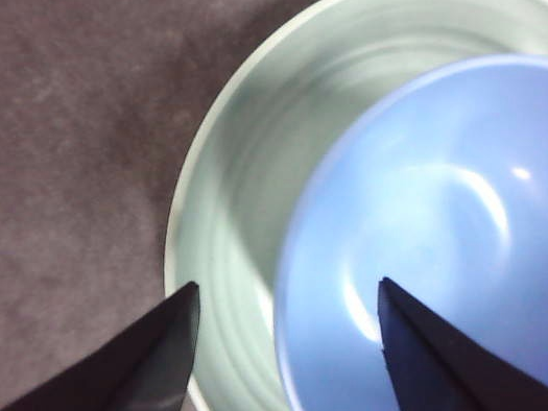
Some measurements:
Placing a thin print of this photo face up on a lightbox and looking down, which side would the green plate @ x=388, y=28 appear on: left or right? Right.
Pushing the green plate @ x=388, y=28 rightward: does that bring it nearer the image centre? No.
